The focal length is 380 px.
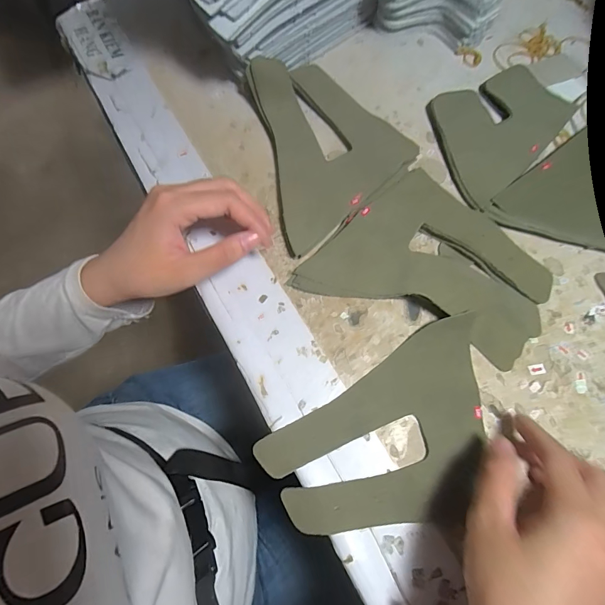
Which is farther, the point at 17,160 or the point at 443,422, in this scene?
the point at 17,160

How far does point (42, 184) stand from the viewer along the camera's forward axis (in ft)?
5.077

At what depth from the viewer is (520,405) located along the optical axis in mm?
271

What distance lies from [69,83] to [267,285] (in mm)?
1678

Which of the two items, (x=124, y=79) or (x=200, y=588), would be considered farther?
(x=124, y=79)

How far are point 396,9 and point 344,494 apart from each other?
1.380ft

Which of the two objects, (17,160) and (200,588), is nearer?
(200,588)

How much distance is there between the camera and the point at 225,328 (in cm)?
29.5

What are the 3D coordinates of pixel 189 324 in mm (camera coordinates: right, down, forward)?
(-367, 72, 1226)

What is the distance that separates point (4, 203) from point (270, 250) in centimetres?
187.1

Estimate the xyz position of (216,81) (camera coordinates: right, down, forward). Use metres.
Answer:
(-0.087, -0.226, 0.385)

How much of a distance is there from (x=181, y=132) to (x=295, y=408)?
0.277m

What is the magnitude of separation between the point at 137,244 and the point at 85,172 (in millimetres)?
1501

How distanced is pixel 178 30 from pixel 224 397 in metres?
0.417

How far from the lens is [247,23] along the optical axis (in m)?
0.293

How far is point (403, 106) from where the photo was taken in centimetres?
36.2

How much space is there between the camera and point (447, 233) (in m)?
0.304

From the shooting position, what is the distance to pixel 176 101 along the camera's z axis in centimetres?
37.7

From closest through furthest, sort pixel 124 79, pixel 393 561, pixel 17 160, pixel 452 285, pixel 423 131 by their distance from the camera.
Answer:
pixel 393 561 < pixel 452 285 < pixel 423 131 < pixel 124 79 < pixel 17 160

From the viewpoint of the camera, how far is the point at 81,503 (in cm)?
18.0

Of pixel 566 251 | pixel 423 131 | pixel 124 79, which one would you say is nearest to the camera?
pixel 566 251

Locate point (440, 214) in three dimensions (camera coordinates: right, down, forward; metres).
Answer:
(0.113, -0.072, 0.309)

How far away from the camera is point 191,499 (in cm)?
31.1
